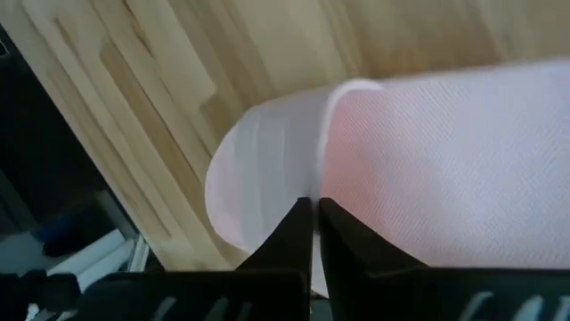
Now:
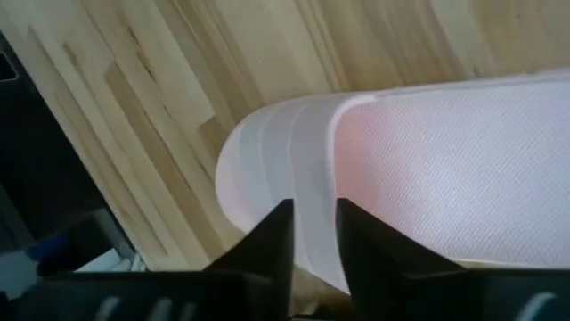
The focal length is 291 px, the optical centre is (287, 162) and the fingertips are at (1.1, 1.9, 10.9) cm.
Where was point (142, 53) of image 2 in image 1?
[137, 26]
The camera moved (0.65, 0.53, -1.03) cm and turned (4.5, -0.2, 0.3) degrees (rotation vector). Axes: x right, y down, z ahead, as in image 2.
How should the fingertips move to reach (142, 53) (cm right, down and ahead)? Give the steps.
In image 1: (137, 26)
Lens distortion: small
Corrected for the turn = (137, 26) rotated by (-4.5, 0.2, -0.3) degrees = (142, 54)
Parallax in y = 54 - 53 = 1 px, too small to triangulate
Depth by eye: about 26.6 cm
Right of the camera: about -13.5 cm
Down from the camera: about -10.1 cm
Offset = (right, down, depth) - fingertips = (-13.5, -10.1, 26.6) - (1.1, 1.9, 10.9) = (-14.6, -12.0, 15.7) cm
Would the fingertips close on that exact spot? no
